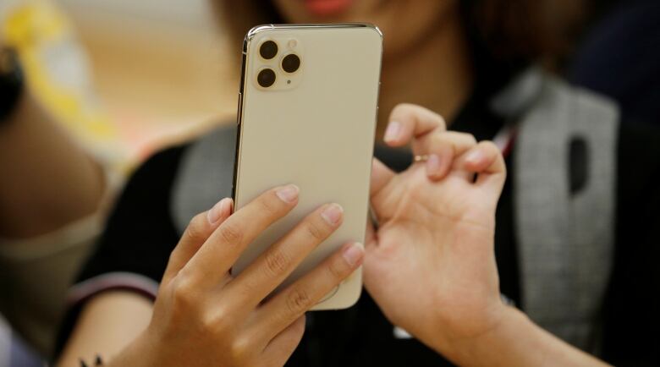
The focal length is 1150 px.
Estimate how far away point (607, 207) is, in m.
0.822
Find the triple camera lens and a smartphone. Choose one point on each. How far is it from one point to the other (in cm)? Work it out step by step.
Triple camera lens: pixel (285, 64), depth ≈ 63.3 cm
Smartphone: pixel (310, 133), depth ≈ 64.8 cm
Gap in the image plane ≈ 3.9 cm
Depth gap = 64.8 − 63.3 = 1.5 cm
Distance = √(gap in the image plane² + depth gap²) = √(3.9² + 1.5²) = 4.2 cm
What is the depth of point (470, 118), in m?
0.886
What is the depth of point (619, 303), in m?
0.823
